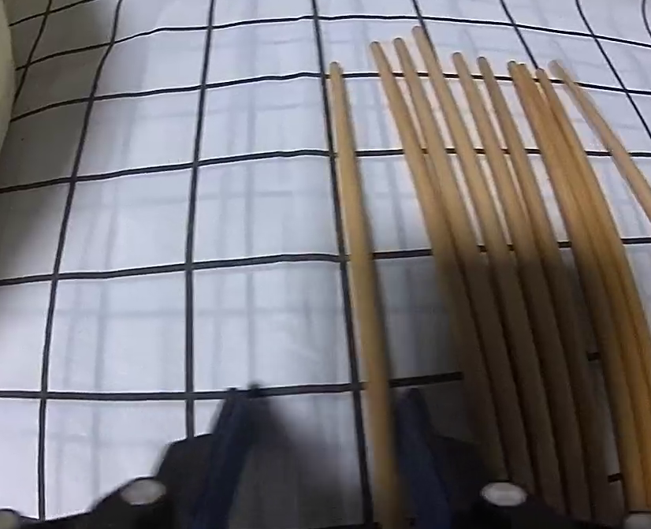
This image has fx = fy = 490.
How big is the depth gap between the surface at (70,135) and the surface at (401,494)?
5.0 centimetres
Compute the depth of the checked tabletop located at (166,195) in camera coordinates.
15.5 centimetres
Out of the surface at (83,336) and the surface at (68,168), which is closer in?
the surface at (83,336)
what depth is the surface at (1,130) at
15.4 centimetres
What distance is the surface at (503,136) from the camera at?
16.7 centimetres
